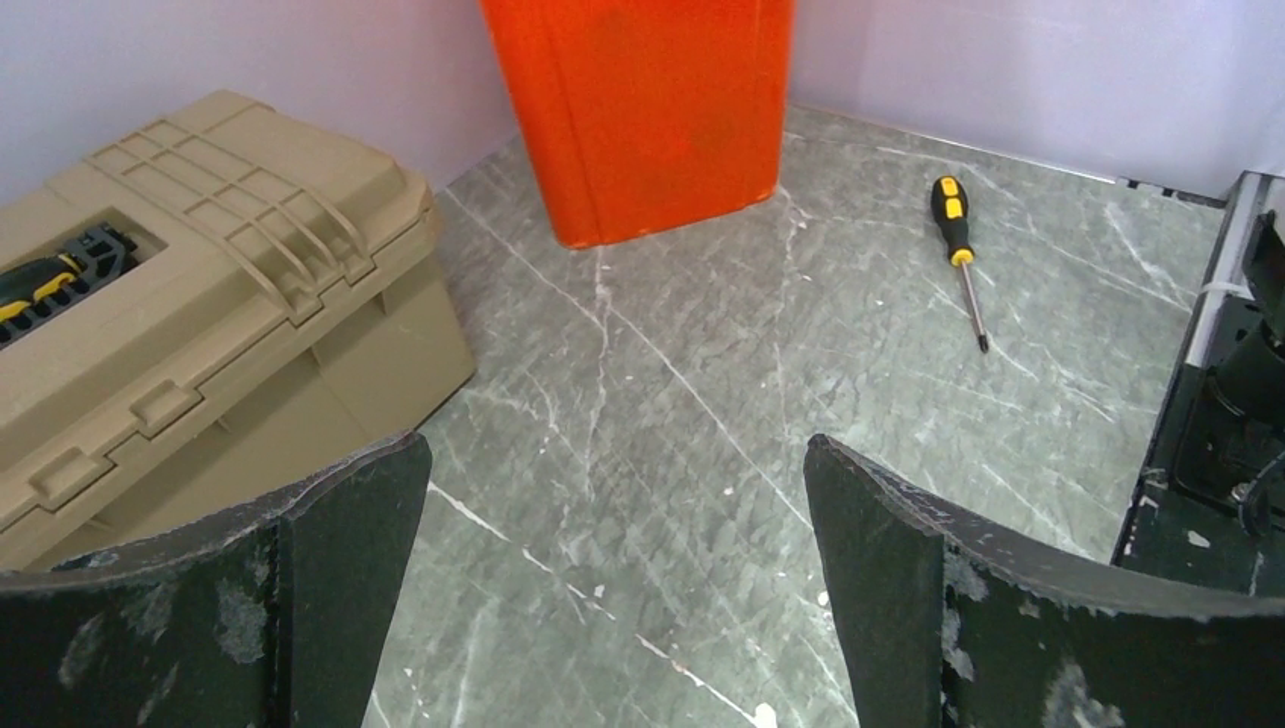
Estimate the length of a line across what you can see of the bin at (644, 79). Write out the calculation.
Physical size ≈ 23.7 cm
Opposite edges: (520, 124), (782, 124)
Size in pixels = 782 − 520 = 262 px
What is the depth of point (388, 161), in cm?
40.1
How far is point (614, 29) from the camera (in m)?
0.49
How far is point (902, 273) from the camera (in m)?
0.58
